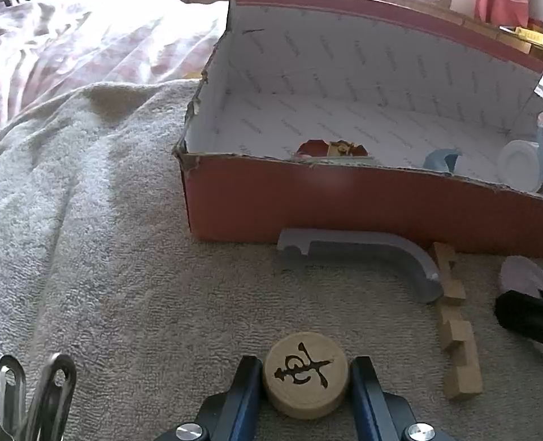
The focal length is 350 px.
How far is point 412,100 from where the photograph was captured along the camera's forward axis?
0.897 ft

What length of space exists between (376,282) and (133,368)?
0.356ft

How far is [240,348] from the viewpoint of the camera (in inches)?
4.90

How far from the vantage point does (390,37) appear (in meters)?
0.235

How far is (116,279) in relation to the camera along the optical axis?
14.1 cm

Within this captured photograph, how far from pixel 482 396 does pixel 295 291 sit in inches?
3.65

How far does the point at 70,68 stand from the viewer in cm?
39.9

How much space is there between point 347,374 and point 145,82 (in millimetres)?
337

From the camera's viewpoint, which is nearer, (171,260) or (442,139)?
(171,260)

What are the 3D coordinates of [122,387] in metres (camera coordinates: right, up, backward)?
(-0.057, -0.058, -0.109)

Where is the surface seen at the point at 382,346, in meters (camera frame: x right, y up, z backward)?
(0.044, -0.050, -0.127)

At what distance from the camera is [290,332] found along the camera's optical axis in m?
0.130

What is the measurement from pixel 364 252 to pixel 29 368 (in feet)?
0.492

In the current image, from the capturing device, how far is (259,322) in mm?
133

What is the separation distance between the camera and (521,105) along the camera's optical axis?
25.8 centimetres

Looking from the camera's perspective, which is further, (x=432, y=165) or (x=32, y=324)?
(x=432, y=165)

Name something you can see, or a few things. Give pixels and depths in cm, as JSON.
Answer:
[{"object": "round wooden disc", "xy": [307, 384], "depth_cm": 10.4}, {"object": "box", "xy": [365, 204], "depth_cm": 13.9}, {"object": "notched wooden bar", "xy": [458, 328], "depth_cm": 12.3}]

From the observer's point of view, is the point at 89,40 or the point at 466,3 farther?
the point at 466,3
